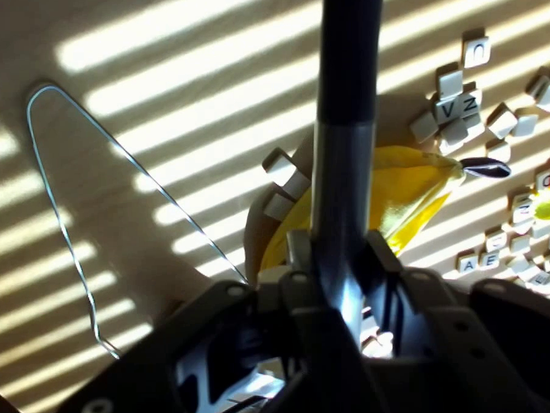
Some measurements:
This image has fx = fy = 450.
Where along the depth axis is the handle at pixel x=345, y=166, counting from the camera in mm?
145
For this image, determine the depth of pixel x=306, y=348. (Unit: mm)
92
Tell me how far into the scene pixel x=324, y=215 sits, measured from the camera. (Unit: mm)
152
